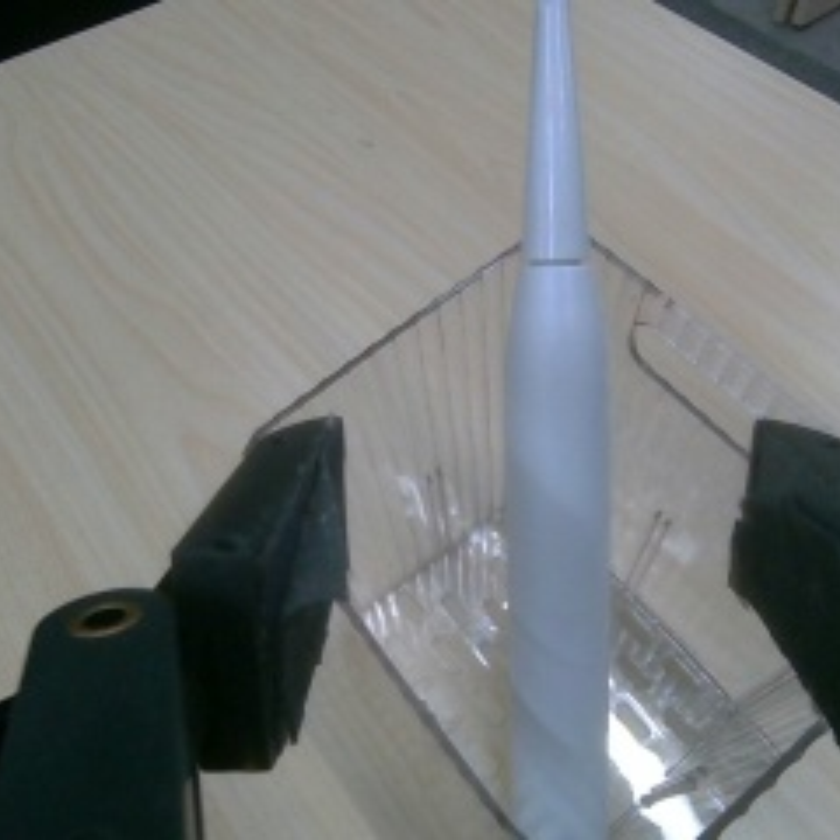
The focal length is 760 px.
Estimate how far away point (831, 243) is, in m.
0.34
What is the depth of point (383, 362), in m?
0.17
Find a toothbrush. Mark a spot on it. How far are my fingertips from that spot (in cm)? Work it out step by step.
Where the fingertips would meet: at (534, 478), depth ≈ 11.2 cm
Toothbrush: at (558, 435), depth ≈ 16.2 cm
Forward = object depth - fingertip depth = 16.2 - 11.2 = 5.0 cm
Right of the fingertips ≈ 0.9 cm
Down from the fingertips ≈ -0.5 cm
Straight-line distance = √(forward² + right² + down²) = √(5.0² + 0.9² + (-0.5)²) = 5.1 cm
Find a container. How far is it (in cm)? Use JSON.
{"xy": [411, 397], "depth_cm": 18.4}
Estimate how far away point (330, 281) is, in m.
0.32
